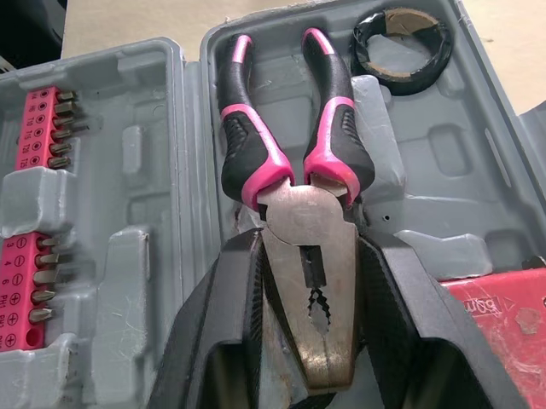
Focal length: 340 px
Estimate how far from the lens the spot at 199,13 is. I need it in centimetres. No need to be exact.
roughly 20 centimetres

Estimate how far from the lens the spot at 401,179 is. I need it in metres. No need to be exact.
roughly 0.13 metres

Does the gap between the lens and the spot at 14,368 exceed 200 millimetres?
no

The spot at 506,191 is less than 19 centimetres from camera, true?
yes

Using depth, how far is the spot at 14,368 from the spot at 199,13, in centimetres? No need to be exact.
roughly 20 centimetres

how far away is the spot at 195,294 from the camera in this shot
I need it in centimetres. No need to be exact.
roughly 7 centimetres

